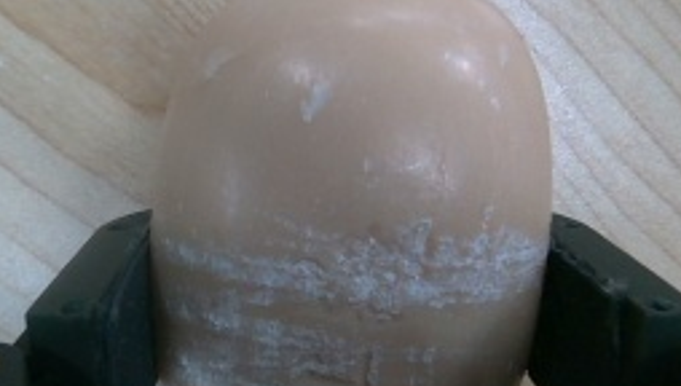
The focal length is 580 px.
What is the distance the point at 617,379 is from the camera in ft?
0.221

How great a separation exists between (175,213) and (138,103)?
0.038 meters

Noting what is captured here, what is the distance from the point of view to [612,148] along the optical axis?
106 millimetres

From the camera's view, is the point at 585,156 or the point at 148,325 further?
the point at 585,156

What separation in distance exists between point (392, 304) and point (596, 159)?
60 mm

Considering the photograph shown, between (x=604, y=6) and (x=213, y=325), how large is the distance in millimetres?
81

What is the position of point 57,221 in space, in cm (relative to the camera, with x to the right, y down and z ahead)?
(-5.1, 0.5, 10.2)

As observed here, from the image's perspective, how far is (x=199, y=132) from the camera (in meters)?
0.065

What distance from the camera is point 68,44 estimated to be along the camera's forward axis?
9.5 cm

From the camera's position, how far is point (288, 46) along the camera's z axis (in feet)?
0.206

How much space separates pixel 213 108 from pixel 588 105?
0.069m

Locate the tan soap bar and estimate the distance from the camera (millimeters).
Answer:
(355,221), 62 millimeters

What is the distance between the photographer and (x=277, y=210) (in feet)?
0.203

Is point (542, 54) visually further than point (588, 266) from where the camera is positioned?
Yes

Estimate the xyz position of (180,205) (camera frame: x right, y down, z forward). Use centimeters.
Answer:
(-1.8, 0.1, 6.6)

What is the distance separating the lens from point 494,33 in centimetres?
6.7

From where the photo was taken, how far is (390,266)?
6.3 centimetres
